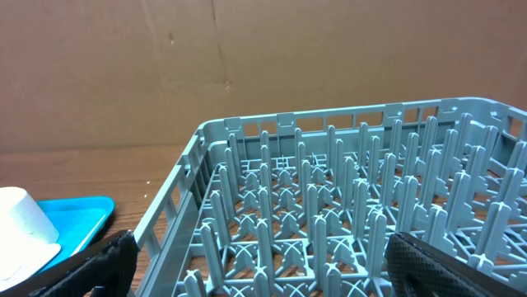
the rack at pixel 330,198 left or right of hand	right
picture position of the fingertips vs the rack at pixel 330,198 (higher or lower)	lower
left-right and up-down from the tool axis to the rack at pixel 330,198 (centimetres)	9.3 to the right; 14.3 down
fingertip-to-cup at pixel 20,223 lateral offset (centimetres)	29.9 to the left
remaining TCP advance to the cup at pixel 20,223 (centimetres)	18.5
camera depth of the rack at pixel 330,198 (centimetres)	36.4
